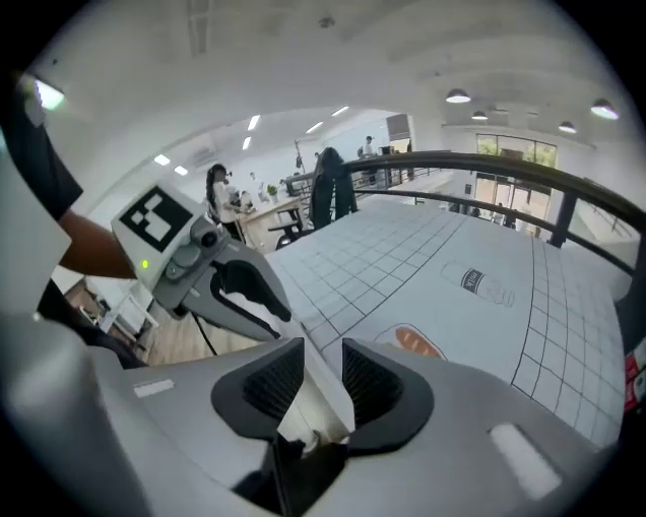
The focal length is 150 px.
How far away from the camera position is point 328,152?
1.003 m

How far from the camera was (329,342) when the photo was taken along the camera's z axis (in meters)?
0.281

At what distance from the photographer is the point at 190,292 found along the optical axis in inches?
4.59

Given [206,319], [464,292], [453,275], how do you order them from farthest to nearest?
[453,275] > [464,292] > [206,319]

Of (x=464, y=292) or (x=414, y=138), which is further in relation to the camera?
(x=414, y=138)

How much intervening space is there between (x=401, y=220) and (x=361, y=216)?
8.63 inches

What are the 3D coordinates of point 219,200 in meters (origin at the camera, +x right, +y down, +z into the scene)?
(-1.356, -0.767, 1.734)

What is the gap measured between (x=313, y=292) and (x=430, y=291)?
294 millimetres

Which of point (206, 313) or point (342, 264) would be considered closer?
point (206, 313)

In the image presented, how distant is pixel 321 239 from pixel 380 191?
69.9 cm

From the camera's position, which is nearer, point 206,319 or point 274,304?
point 206,319

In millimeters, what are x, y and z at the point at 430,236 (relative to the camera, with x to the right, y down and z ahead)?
(383, -81, 481)

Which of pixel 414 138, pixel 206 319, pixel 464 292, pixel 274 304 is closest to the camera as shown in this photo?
pixel 206 319

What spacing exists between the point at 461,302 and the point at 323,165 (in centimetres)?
109.3

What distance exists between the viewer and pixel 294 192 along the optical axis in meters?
2.333

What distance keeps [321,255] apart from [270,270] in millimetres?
390

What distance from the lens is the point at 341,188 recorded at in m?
1.039

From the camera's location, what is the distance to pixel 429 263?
378 millimetres

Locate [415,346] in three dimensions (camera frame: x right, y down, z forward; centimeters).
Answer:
(16.4, 15.6, 22.3)

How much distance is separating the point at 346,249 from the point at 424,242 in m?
0.271

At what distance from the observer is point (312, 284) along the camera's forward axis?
0.437m

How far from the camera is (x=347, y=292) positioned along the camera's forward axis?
38.0cm

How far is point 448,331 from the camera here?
221mm
